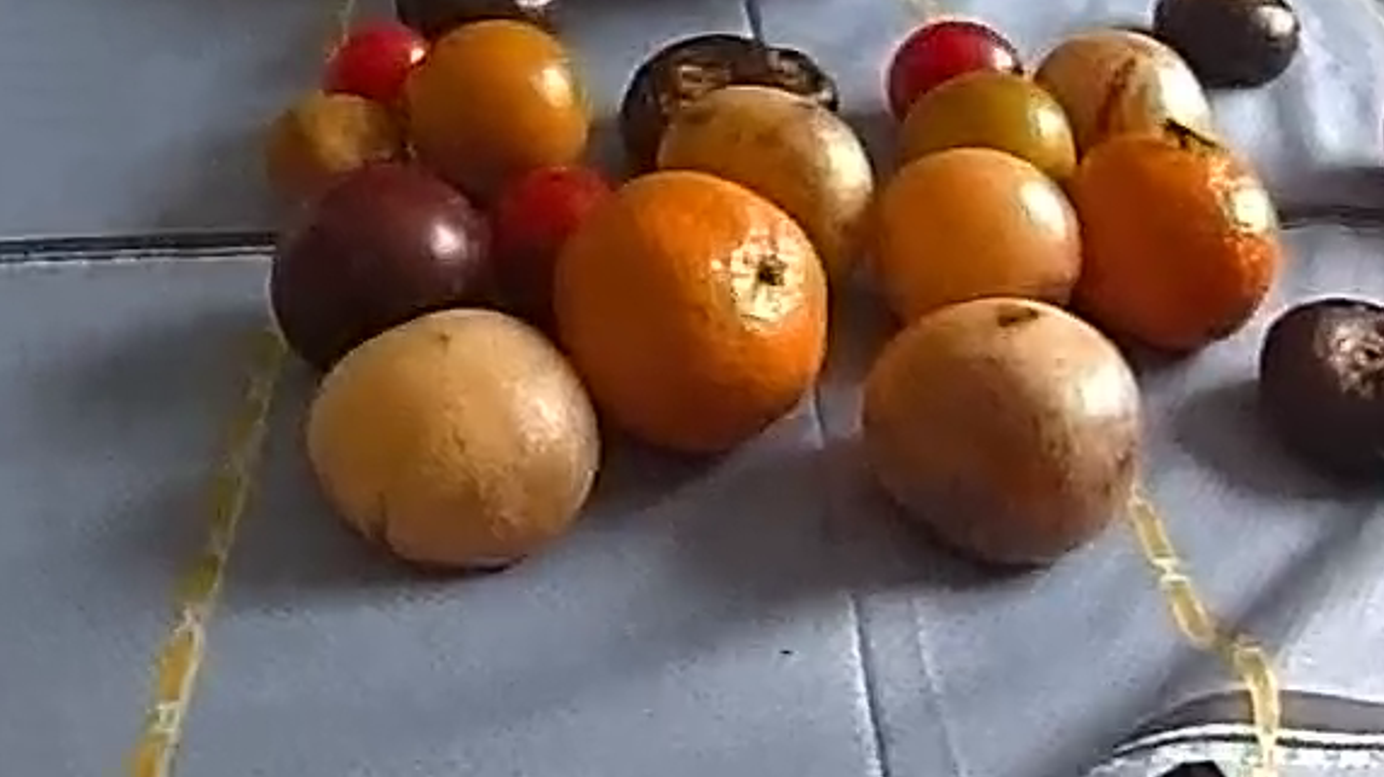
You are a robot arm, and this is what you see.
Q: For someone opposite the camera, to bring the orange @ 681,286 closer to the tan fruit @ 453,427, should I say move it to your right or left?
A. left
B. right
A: B
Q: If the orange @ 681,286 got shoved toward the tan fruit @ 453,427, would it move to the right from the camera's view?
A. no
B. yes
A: A
